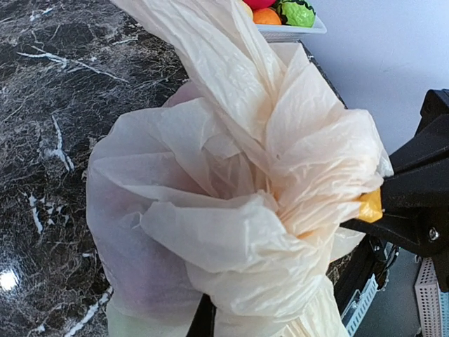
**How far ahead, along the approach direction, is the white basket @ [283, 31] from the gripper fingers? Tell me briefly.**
About 32.6 cm, forward only.

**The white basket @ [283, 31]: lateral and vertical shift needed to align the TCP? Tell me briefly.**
Slide 9.8 cm to the right and 15.2 cm up.

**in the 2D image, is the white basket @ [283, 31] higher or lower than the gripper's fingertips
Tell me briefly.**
The white basket @ [283, 31] is higher in the 2D image.

